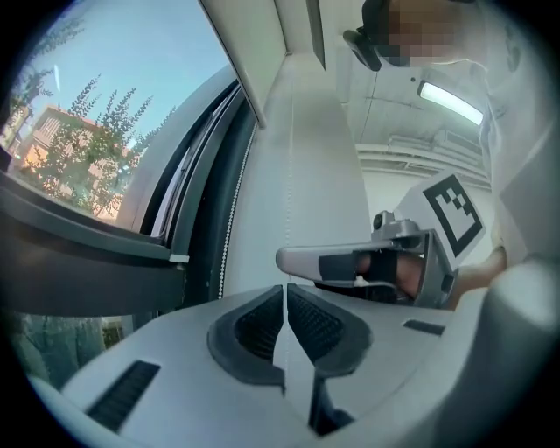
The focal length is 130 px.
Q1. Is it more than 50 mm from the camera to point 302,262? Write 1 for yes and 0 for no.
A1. 1

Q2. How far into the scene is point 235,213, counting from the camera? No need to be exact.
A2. 232 mm

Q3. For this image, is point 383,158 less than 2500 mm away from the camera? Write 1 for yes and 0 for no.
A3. 1

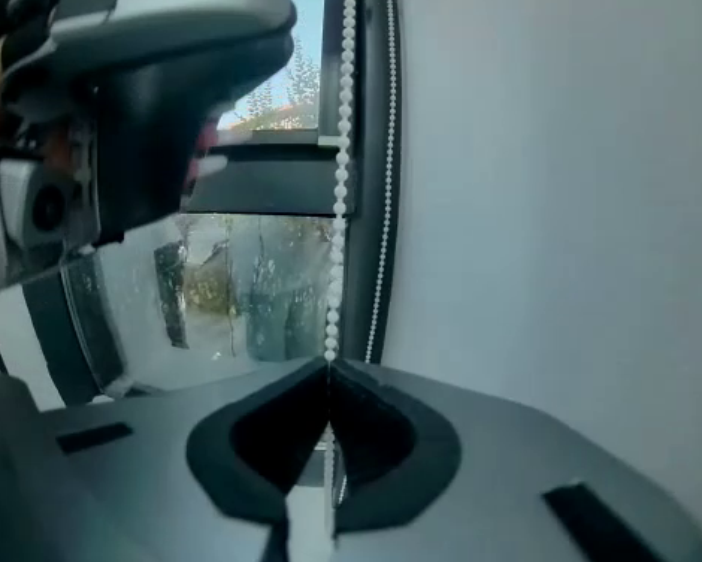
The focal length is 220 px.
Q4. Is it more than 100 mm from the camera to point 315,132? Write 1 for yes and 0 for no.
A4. 1

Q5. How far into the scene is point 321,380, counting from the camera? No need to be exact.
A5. 100 mm

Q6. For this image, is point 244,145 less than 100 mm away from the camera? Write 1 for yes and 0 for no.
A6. 0

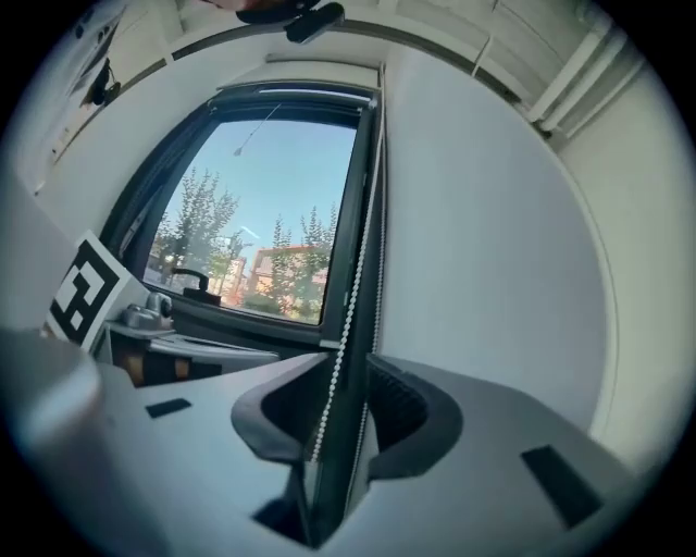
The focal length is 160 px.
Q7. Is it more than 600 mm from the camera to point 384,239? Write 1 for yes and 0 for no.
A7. 0

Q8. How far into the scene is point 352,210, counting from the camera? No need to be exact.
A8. 315 mm

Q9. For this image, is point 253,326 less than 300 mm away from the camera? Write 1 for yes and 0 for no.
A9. 1

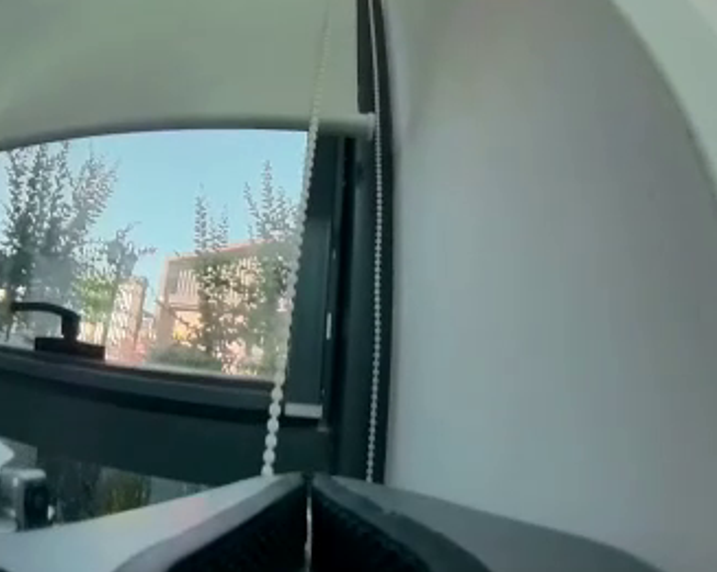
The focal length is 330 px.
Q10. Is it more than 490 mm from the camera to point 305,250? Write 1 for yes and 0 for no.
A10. 0

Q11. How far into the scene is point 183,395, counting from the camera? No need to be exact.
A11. 249 mm

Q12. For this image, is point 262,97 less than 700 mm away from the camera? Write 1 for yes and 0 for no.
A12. 1

